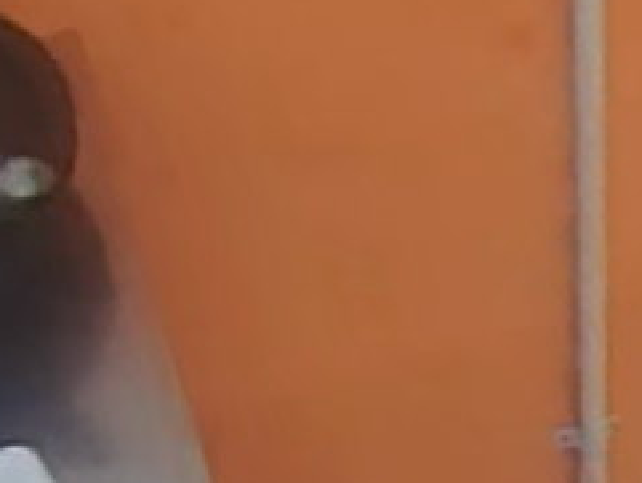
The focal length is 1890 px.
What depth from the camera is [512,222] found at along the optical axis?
1.529 meters

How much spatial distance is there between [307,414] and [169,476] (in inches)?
24.18

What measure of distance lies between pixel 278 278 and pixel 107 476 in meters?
0.547

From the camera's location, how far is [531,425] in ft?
5.345

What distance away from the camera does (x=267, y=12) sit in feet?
4.391

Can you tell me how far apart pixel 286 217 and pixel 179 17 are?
0.695 feet

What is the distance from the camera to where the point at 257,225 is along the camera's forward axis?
146.8cm

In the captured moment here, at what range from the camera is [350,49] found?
1.397 meters

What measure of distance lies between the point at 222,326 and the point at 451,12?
1.052 ft

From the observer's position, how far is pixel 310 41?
1381mm

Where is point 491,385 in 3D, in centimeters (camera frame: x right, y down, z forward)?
(14.5, 12.2, 160.4)

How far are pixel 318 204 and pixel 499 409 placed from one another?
0.275m

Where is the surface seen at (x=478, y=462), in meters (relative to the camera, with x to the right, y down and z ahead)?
(0.137, 0.193, 1.648)

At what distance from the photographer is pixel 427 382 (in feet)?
5.242

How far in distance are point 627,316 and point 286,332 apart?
290 millimetres

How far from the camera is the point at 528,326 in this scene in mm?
1582

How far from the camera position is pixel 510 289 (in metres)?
1.561

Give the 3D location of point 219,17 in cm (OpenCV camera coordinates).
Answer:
(-7.2, -15.9, 134.9)
